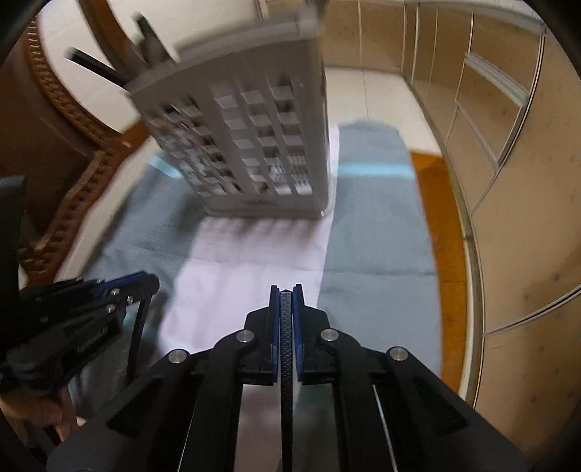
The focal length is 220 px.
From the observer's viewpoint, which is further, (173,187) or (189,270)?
(173,187)

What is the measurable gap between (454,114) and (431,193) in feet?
2.731

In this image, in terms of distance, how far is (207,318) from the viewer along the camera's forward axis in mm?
173

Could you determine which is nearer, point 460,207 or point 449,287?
point 449,287

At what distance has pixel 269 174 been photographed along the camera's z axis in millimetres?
154

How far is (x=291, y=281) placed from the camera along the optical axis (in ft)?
0.586

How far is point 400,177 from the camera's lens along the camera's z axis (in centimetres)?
20.3

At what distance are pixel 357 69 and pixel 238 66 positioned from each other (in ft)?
6.828

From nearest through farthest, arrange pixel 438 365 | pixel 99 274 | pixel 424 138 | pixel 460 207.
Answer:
pixel 438 365 → pixel 99 274 → pixel 460 207 → pixel 424 138

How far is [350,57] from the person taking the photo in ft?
4.641

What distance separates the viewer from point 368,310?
151 mm

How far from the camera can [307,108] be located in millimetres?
103

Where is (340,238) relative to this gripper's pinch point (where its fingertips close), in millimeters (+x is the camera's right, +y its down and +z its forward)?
(45, -34, 59)

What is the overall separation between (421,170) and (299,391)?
10.22 inches

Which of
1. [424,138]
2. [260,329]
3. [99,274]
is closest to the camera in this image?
[260,329]

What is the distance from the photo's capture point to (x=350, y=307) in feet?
0.513

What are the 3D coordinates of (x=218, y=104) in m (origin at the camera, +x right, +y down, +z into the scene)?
(-0.039, -0.074, 0.107)

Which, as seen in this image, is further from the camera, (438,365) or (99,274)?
(99,274)

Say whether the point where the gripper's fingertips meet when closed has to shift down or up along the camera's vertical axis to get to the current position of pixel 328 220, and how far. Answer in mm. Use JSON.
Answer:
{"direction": "up", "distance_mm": 51}

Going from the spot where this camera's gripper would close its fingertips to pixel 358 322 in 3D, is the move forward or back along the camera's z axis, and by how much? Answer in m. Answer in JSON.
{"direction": "forward", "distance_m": 0.019}

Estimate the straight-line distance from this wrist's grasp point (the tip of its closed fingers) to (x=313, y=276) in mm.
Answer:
52

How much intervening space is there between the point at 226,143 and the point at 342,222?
11.9 cm

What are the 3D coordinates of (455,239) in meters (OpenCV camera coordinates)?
(0.165, 0.004, 0.174)

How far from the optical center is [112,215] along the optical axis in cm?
23.1

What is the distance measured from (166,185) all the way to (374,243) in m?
0.275

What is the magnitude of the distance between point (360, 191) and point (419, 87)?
4.883 ft

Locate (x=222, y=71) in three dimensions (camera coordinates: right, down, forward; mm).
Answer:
(-32, -82, 86)
